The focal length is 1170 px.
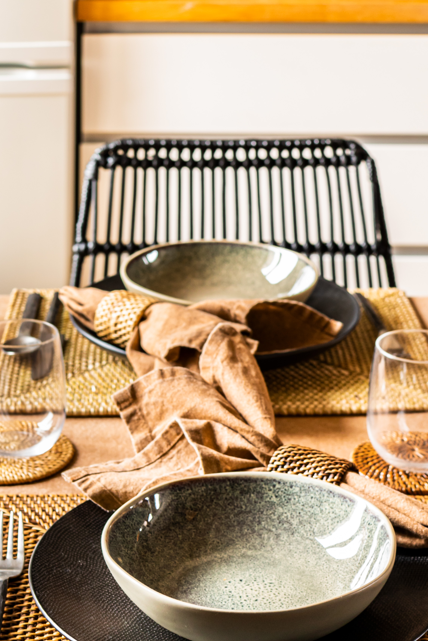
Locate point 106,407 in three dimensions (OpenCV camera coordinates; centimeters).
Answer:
(-10, 8, 106)

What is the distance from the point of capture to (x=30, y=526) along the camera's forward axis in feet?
2.81

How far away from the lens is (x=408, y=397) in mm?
889

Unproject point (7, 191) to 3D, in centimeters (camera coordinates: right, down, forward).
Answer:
(-43, -27, 242)

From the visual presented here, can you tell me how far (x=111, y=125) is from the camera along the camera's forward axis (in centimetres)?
244

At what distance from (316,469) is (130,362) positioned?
1.02 feet

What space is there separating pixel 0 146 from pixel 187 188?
0.41 meters

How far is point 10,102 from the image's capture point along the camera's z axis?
93.4 inches

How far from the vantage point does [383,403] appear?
2.95 feet

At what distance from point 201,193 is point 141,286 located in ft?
1.30

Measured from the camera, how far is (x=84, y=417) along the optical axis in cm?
106

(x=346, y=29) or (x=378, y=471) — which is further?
(x=346, y=29)

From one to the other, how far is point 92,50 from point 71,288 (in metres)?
1.28

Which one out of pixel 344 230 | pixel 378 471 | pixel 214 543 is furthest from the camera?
pixel 344 230

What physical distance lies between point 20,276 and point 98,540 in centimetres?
172

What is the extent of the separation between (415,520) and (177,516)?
0.53ft

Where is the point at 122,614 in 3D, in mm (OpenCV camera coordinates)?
(-57, 183, 724)

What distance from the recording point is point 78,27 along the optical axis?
243 cm

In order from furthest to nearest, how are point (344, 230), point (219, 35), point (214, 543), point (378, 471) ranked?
point (219, 35) > point (344, 230) > point (378, 471) > point (214, 543)

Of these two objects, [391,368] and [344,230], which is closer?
[391,368]

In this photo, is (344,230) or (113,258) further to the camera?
(113,258)

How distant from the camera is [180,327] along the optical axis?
1.08m

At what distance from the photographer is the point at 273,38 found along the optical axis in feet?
7.82
